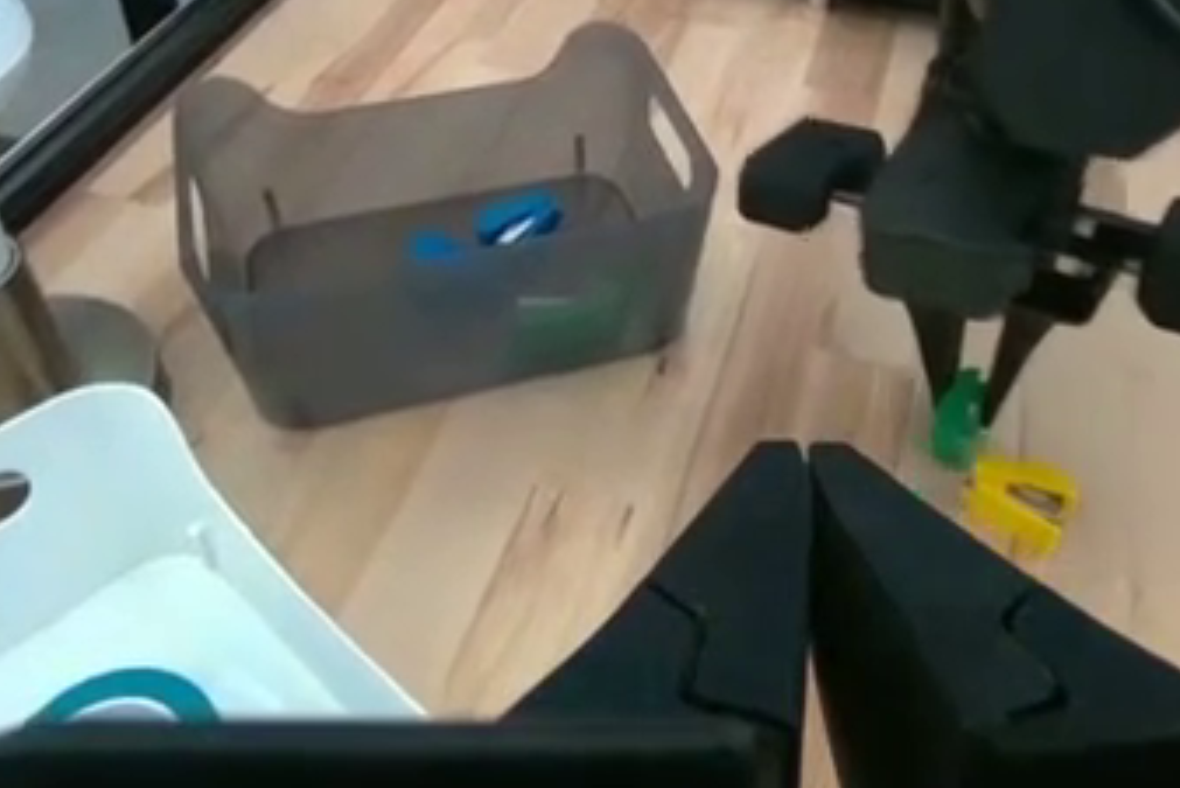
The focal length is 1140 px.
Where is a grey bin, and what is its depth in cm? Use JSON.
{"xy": [365, 330], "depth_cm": 40.9}
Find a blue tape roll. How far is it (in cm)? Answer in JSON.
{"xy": [148, 684], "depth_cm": 33.0}
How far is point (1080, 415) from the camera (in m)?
0.465
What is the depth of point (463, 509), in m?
0.417
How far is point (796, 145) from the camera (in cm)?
44.1
